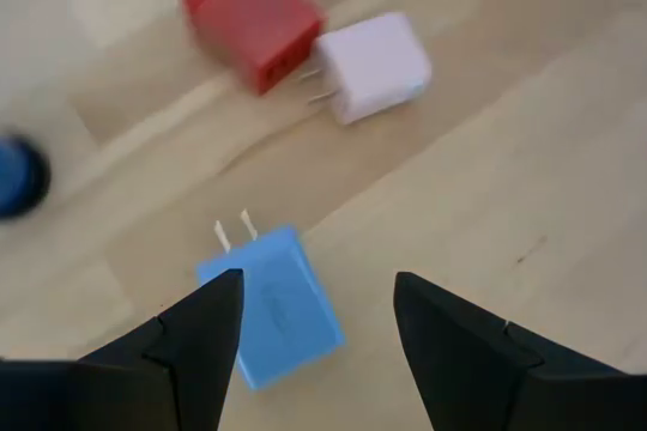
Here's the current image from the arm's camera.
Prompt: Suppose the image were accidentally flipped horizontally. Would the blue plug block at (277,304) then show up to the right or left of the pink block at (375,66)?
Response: Right

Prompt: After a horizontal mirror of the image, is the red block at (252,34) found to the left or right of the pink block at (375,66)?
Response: Right

